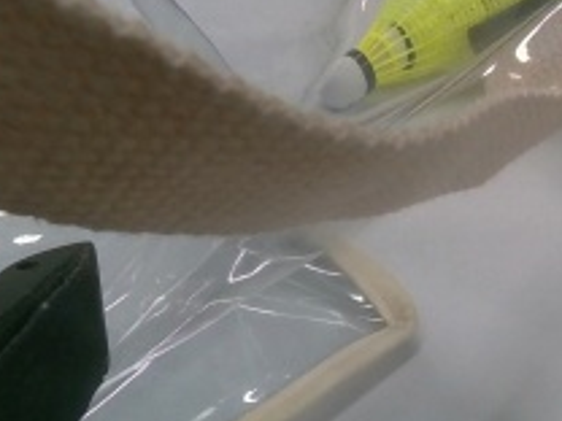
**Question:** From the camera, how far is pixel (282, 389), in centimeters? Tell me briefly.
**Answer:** 16.1 cm.

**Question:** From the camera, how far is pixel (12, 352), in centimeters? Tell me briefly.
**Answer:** 6.8 cm.

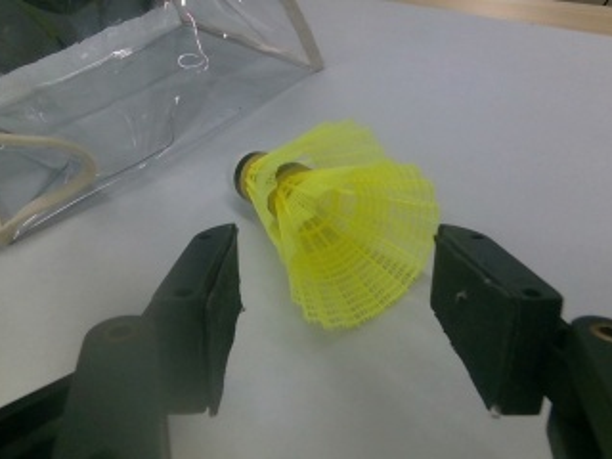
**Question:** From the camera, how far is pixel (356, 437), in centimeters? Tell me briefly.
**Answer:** 13.7 cm.

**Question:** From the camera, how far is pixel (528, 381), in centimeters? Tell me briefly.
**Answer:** 7.5 cm.

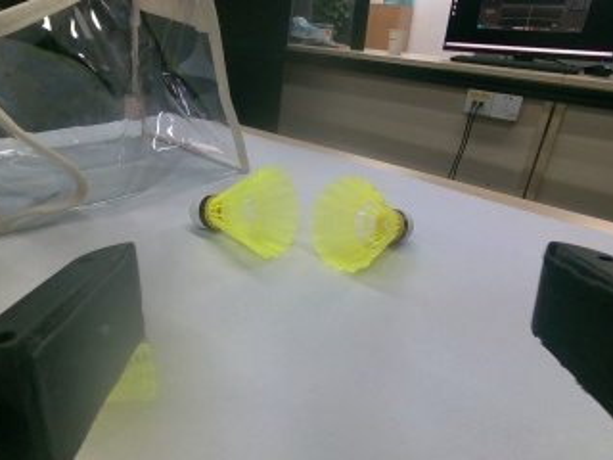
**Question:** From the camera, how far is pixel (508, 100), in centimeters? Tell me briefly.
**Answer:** 137.0 cm.

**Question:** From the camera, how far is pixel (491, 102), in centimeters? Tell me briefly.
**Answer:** 139.9 cm.

